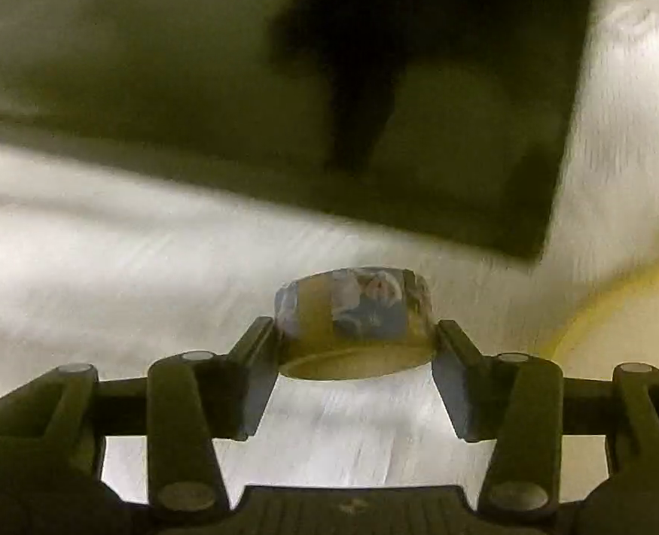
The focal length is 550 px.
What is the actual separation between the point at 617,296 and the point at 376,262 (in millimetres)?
79

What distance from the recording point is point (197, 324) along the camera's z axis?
0.188 m

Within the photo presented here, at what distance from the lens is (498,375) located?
9.8 centimetres

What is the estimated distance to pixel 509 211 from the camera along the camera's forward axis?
0.110 meters

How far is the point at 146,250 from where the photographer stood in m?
0.204

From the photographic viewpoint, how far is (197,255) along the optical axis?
0.661ft

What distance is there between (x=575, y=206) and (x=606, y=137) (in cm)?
2.4

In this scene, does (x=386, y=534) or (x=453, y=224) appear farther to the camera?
(x=453, y=224)

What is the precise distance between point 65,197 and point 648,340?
217mm

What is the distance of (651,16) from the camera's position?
0.125m

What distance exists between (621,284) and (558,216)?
30 millimetres

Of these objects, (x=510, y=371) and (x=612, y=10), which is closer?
(x=510, y=371)

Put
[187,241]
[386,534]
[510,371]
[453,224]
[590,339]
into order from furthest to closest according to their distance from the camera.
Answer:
[187,241]
[590,339]
[453,224]
[510,371]
[386,534]

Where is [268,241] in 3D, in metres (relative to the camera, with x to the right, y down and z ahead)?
(-0.021, -0.009, 0.196)

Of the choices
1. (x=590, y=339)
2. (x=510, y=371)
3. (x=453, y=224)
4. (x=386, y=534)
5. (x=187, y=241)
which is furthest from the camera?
(x=187, y=241)

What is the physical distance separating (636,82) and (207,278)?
156mm

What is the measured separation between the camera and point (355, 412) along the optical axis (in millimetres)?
166

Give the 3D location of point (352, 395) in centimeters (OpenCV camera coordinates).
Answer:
(0.7, 3.9, 17.0)

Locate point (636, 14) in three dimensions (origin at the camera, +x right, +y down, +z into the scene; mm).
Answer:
(84, -67, 125)

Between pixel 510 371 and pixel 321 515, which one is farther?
pixel 510 371

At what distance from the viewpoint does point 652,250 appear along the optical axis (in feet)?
0.516

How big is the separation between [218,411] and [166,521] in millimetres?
45

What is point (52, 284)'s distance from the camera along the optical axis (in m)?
0.198
